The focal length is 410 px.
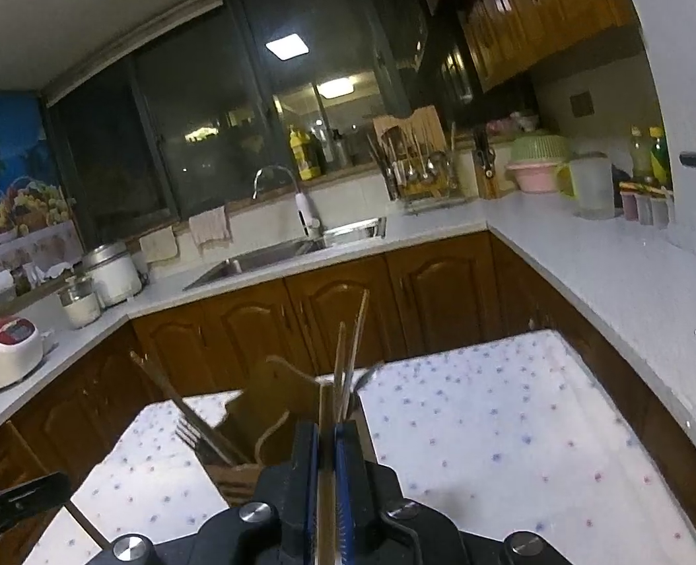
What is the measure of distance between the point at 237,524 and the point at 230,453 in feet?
0.947

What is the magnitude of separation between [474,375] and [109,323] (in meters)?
1.404

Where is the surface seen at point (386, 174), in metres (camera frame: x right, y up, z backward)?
(0.154, 0.426, -1.562)

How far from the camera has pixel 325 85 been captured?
1.803 meters

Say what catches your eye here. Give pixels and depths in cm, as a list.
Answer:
- rice cooker [2, 345]: 90.2 cm
- holder [275, 401]: 35.2 cm

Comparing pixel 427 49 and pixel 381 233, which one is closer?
pixel 381 233

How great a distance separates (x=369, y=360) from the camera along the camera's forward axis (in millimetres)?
1425

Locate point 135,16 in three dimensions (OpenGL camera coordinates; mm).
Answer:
(-1071, 1453, -1595)

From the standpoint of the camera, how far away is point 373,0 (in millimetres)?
1650

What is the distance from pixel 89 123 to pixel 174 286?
1.284 meters

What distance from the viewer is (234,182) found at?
6.472 ft

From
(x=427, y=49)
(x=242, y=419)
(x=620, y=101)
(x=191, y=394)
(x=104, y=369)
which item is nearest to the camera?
(x=242, y=419)

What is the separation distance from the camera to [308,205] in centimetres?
170.6

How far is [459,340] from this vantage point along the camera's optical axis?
1364mm

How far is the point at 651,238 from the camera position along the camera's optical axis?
2.309ft

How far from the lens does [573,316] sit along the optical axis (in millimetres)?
628

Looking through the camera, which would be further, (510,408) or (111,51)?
(111,51)

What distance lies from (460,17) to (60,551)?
7.000 ft
